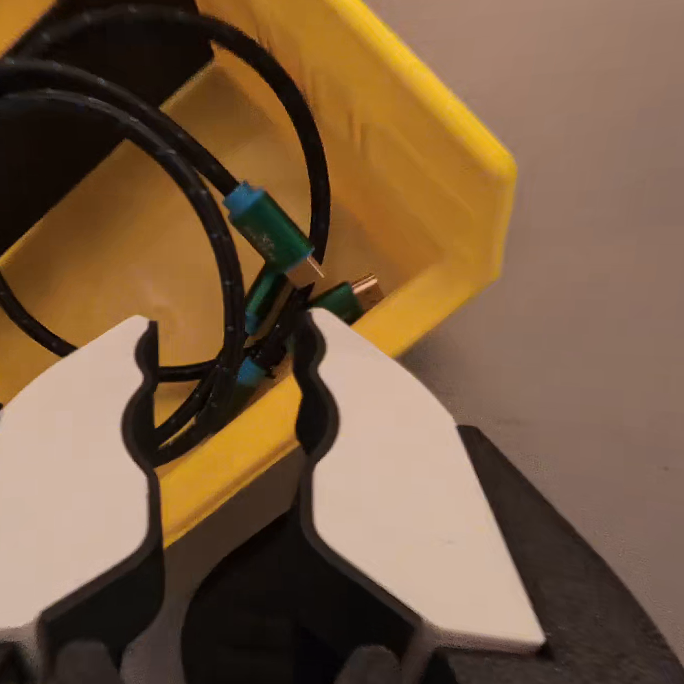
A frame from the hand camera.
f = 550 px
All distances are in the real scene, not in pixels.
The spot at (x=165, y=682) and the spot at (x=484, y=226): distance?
~8.5 inches
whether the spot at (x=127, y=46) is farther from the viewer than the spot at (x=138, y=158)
no
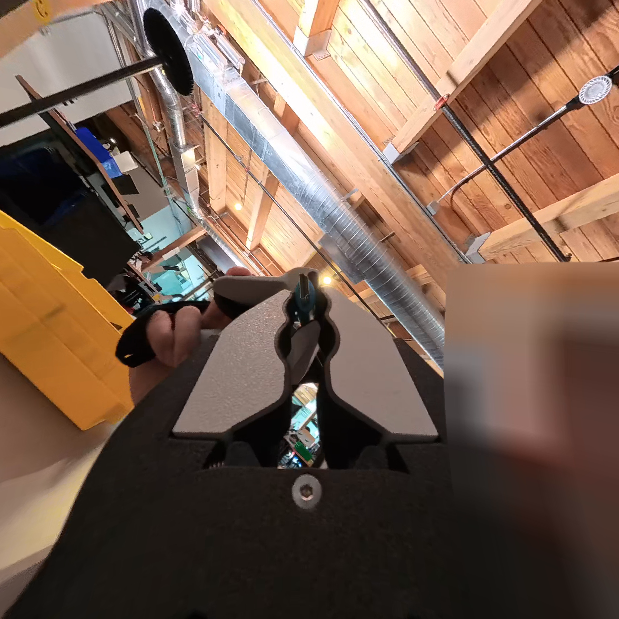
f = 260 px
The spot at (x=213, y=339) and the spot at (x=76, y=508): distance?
~2.0 inches
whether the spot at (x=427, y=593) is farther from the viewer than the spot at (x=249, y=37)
no
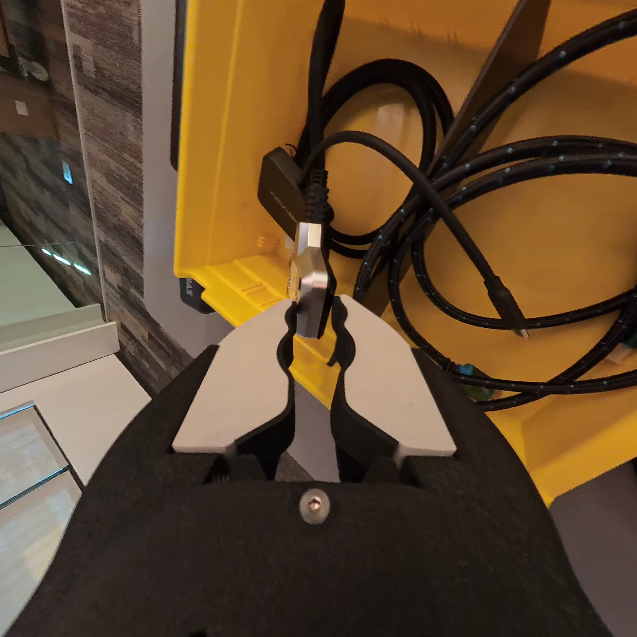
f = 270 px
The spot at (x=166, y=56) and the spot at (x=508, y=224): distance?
~14.8 inches
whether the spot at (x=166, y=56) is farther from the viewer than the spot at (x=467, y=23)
yes
